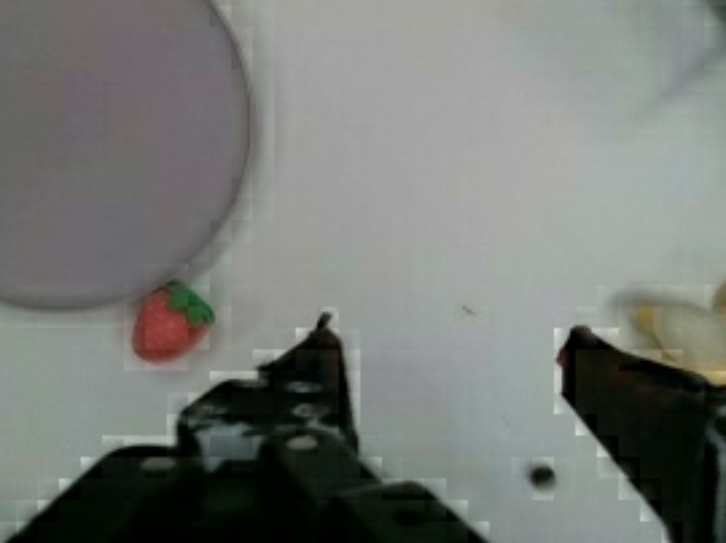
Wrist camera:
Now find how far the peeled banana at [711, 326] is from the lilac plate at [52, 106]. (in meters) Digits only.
0.429
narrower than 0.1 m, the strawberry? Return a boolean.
True
